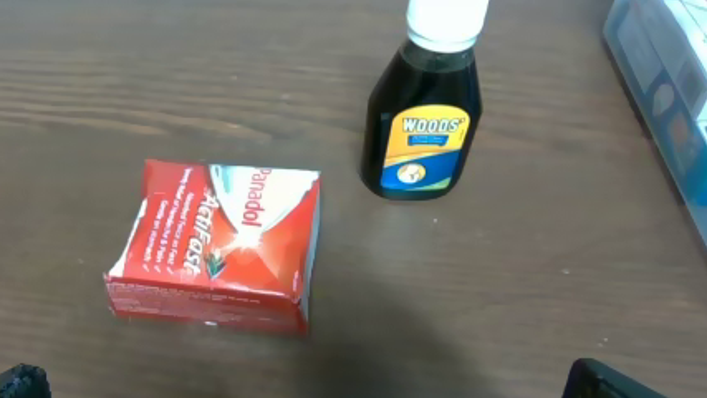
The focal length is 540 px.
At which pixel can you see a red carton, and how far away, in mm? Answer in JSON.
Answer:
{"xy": [216, 246], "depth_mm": 218}

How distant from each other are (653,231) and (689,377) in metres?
0.077

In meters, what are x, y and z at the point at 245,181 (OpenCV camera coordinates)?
(-0.049, -0.008, 0.241)

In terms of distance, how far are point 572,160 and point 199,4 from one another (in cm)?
28.7

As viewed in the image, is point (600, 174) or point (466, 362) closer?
point (466, 362)

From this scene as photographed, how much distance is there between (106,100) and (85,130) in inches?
1.11

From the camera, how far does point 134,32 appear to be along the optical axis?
375 mm

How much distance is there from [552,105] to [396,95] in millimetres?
151

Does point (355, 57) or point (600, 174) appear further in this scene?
point (355, 57)

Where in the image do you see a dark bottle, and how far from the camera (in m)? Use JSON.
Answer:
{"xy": [428, 92], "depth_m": 0.235}

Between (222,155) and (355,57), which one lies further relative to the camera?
(355,57)

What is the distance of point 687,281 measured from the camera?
0.882 feet

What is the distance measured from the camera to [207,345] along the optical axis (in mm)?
226

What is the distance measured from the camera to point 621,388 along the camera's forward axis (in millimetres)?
84

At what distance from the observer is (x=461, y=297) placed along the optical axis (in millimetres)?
253

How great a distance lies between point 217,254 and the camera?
216 mm

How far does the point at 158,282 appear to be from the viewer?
0.209m

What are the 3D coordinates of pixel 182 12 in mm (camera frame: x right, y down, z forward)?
(-129, -141, 395)

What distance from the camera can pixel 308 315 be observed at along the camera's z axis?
23.9 cm
